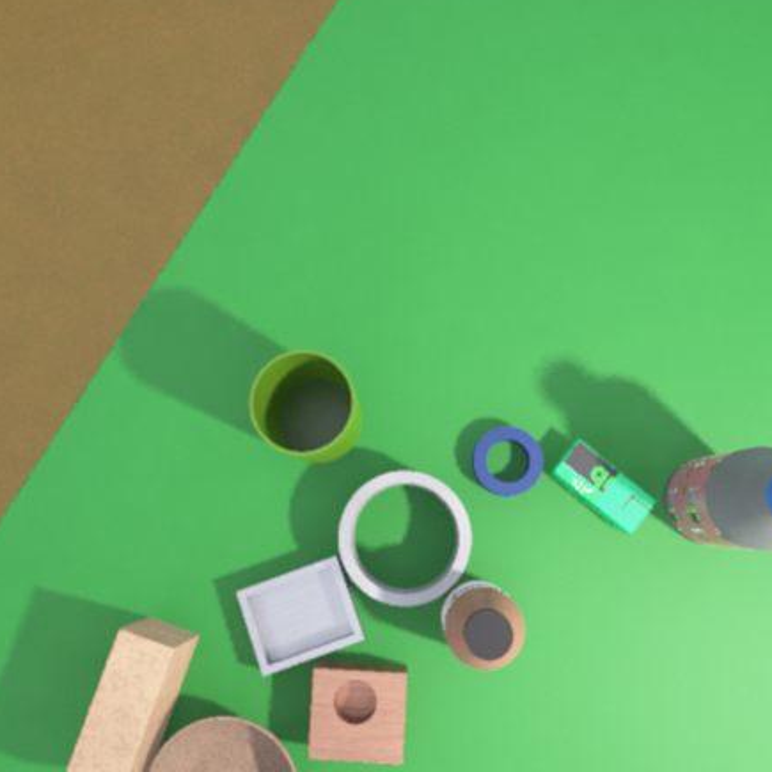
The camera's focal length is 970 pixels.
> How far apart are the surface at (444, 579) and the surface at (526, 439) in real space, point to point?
11.9 centimeters
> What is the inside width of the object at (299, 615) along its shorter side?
5.0 centimeters
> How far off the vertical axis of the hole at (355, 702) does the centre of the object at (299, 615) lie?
6.9 centimeters
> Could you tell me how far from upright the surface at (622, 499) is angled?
90 deg
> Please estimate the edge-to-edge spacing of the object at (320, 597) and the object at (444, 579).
0.5 centimeters
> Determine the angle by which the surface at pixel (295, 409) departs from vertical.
90 deg
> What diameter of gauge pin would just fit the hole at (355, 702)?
3.0 centimeters
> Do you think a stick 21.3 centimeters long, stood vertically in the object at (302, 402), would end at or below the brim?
No
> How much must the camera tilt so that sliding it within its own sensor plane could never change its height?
8 deg
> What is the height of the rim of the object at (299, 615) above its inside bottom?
1.9 centimeters
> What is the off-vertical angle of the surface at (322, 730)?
90 deg
